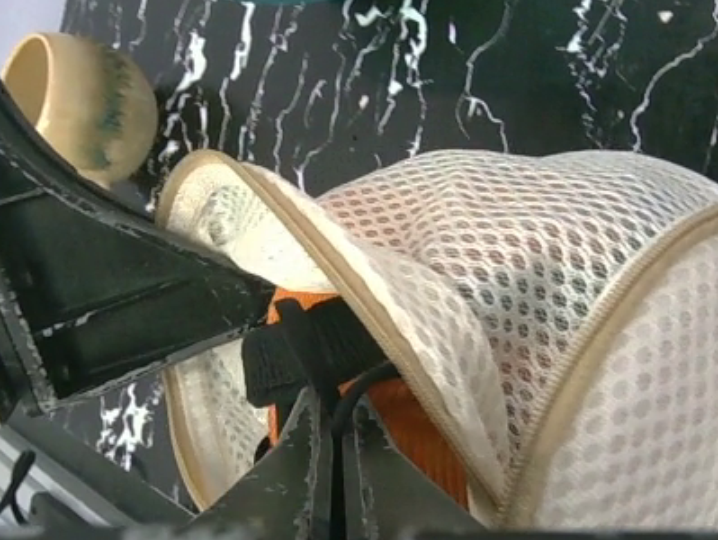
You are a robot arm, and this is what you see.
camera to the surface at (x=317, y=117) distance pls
40.6 cm

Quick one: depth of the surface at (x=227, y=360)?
22.6 cm

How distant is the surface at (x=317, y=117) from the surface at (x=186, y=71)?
14.9 cm

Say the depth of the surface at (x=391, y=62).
37.5 cm

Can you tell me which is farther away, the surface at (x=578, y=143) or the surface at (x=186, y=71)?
the surface at (x=186, y=71)

